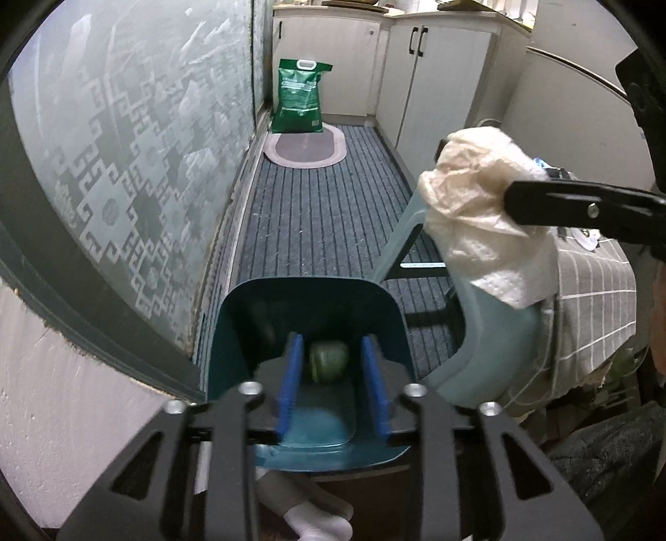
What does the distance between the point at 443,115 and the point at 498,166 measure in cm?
73.9

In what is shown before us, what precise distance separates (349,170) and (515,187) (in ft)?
3.310

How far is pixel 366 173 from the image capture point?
0.997 m

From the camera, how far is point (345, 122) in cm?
131.9

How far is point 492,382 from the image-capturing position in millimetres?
170

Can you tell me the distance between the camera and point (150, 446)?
0.049 m

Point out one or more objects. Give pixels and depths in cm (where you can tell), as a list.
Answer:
- open trash bin [306,306]: 36.3 cm
- frosted patterned glass door [137,137]
- grey checked cloth [595,291]
- striped floor mat [325,217]: 81.2 cm
- green sack [300,98]: 106.0 cm

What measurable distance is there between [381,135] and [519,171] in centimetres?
136.9

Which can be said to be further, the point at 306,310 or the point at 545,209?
the point at 306,310

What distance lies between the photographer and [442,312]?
64.1 cm

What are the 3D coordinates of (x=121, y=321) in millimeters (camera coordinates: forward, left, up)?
(199, 220, -48)

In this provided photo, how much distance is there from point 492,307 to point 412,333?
0.449m

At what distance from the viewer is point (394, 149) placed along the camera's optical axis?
1.055 metres

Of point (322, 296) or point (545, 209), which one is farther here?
point (322, 296)

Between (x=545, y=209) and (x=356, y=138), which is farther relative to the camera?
(x=356, y=138)

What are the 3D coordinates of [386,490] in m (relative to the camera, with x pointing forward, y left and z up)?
(0.376, -0.114, -0.441)

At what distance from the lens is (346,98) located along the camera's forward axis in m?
1.182

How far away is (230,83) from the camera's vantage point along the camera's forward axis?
49.7cm
